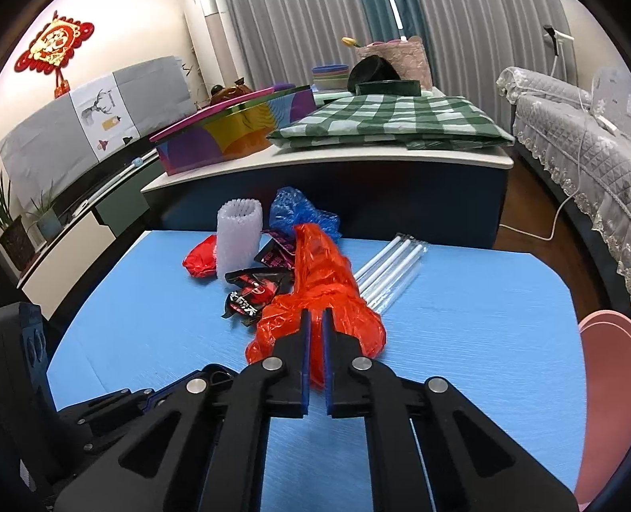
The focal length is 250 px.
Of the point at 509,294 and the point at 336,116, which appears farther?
the point at 336,116

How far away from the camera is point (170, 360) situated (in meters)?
0.20

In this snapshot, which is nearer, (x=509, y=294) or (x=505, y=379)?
(x=505, y=379)

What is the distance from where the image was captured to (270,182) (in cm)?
27.3

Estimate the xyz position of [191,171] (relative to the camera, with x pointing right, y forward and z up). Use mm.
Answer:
(-201, 345, 138)

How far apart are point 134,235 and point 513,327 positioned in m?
1.55

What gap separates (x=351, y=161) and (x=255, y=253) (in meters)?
0.14

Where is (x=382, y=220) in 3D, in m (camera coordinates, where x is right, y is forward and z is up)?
(0.070, 0.249, 0.037)

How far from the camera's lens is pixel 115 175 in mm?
979

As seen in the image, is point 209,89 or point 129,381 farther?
point 209,89

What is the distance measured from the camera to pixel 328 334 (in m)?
0.10

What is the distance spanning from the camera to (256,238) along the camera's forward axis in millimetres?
246

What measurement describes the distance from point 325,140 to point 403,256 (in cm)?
14.3

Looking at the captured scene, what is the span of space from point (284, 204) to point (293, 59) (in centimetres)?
211.9

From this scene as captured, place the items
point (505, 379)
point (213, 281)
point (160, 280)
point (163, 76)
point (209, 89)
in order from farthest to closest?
1. point (209, 89)
2. point (163, 76)
3. point (160, 280)
4. point (213, 281)
5. point (505, 379)

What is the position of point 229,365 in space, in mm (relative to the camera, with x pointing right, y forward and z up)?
(-76, 192, -96)

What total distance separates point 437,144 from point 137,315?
0.41m

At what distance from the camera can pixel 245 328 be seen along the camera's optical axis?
220 mm

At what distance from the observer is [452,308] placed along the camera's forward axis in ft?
0.60

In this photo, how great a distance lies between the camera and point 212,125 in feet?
0.93

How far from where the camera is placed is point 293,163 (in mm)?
244

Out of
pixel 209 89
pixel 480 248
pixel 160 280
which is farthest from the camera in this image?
pixel 209 89

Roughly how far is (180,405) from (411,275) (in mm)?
212
